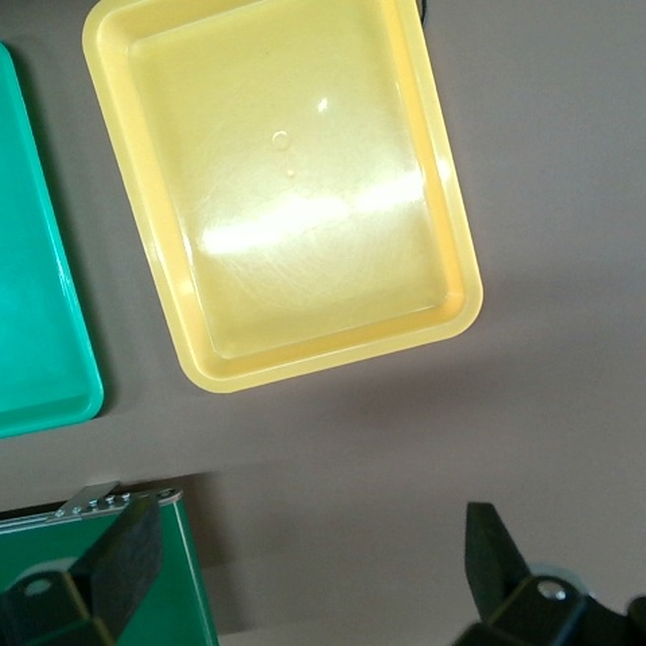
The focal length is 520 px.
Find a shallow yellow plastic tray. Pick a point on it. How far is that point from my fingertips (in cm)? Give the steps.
Where the fingertips would meet: at (319, 515), depth ≈ 16.4 cm
Shallow yellow plastic tray: at (276, 128), depth ≈ 44.4 cm
Ahead = object depth - fingertip depth = 44.4 - 16.4 = 28.0 cm
Right of the fingertips ≈ -5.5 cm
Down from the fingertips ≈ -22.8 cm
Straight-line distance = sqrt(ahead^2 + right^2 + down^2) = sqrt(28.0^2 + (-5.5)^2 + (-22.8)^2) = 36.5 cm
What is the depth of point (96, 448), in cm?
49.2
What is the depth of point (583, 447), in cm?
47.7
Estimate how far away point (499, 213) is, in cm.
44.9
